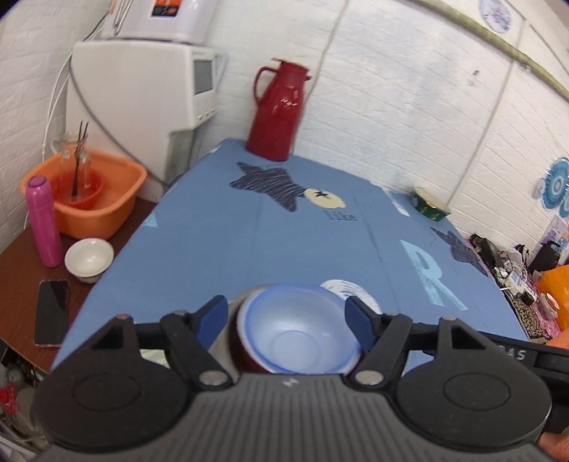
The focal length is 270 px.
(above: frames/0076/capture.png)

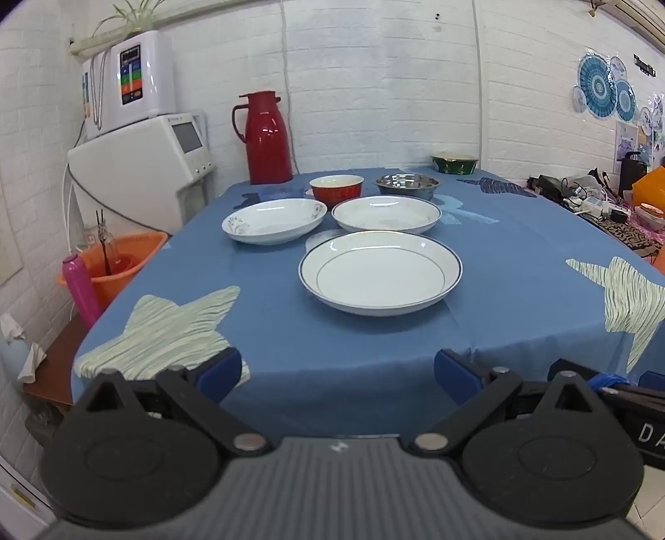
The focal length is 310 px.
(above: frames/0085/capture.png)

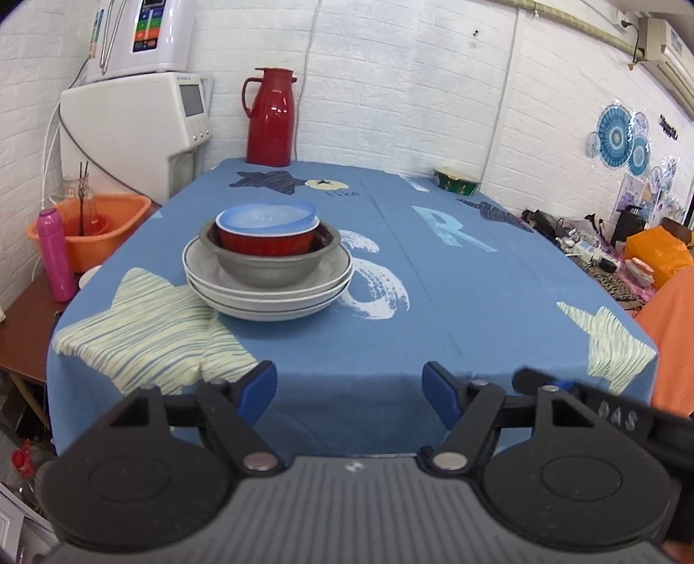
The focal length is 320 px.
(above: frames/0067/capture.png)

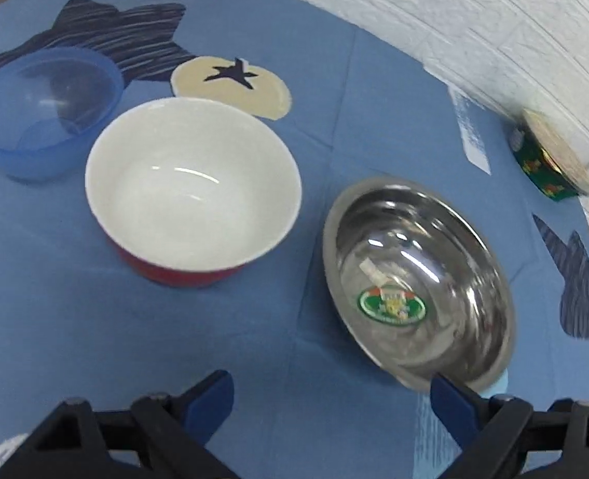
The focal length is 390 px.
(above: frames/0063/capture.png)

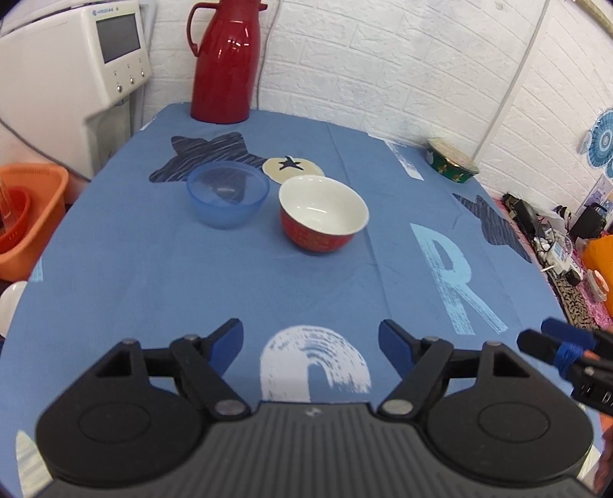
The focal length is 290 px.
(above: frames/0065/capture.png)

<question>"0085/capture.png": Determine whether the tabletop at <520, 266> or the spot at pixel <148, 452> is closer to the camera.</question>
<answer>The spot at pixel <148, 452>.</answer>
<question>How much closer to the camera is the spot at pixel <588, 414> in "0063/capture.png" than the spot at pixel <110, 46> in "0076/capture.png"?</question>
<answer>0.349 meters.</answer>
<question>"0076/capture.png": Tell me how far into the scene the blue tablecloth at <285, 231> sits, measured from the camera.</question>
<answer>Roughly 0.468 meters.</answer>
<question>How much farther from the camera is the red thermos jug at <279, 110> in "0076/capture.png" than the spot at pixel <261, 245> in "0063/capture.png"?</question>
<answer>0.503 meters.</answer>
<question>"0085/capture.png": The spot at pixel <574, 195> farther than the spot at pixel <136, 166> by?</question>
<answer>Roughly 0.185 meters.</answer>
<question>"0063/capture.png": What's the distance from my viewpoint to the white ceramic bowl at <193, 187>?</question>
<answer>Roughly 0.224 meters.</answer>
